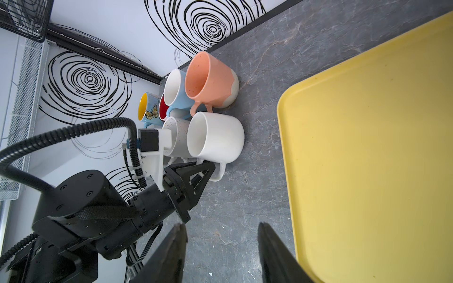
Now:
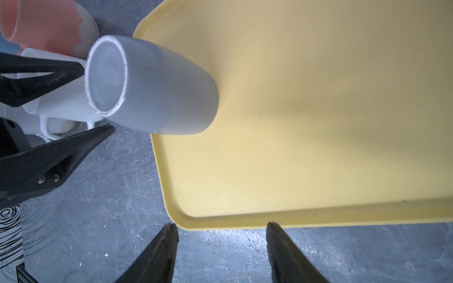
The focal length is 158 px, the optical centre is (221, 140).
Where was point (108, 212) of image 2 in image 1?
[220, 236]
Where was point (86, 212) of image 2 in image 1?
[198, 227]
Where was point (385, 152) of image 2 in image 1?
out of view
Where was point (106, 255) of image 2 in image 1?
[210, 274]
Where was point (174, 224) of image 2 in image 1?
on the gripper
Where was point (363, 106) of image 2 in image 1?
out of view
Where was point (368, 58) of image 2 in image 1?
out of view
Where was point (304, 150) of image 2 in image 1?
out of view
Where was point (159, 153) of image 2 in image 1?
[293, 203]
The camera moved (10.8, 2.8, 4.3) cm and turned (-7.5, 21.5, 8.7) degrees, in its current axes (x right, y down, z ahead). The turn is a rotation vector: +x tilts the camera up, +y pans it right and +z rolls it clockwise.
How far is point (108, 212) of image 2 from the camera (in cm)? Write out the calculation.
In image 1: (220, 236)
Lens distortion: small, but non-square pixels can throw off triangulation
Depth by eye: about 29.9 cm
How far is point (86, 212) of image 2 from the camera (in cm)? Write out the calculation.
In image 1: (198, 227)
Lens distortion: small, but non-square pixels can throw off triangulation
Depth by eye: about 33.4 cm
